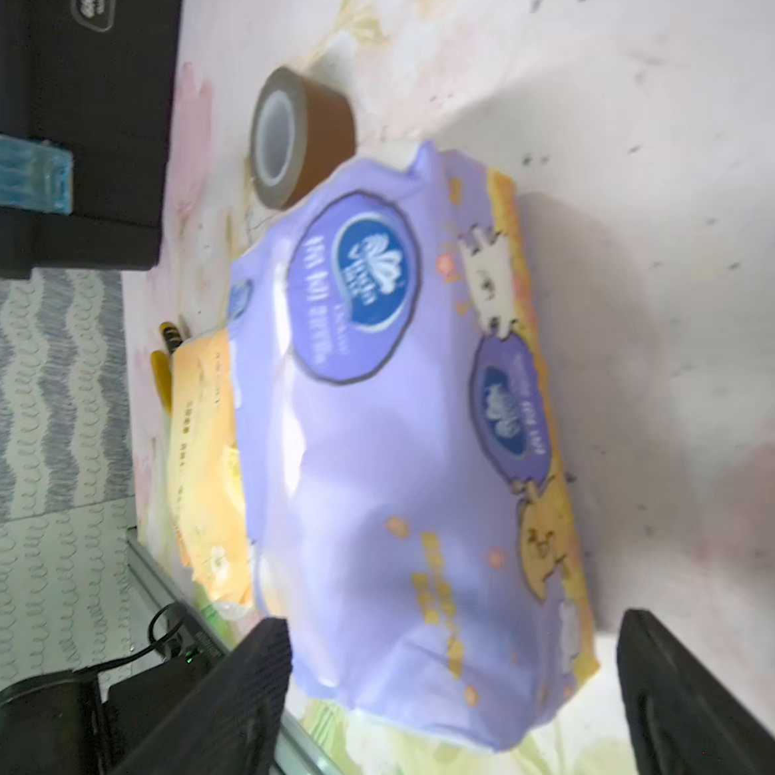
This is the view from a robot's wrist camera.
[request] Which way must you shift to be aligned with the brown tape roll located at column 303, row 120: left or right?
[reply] left
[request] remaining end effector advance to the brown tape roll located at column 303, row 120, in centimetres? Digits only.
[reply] 15.1
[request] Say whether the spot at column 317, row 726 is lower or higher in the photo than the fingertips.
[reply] lower
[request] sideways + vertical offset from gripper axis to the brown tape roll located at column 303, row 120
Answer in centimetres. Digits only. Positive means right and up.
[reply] [-6.4, 9.6]
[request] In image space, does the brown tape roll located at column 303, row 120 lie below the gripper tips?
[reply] no
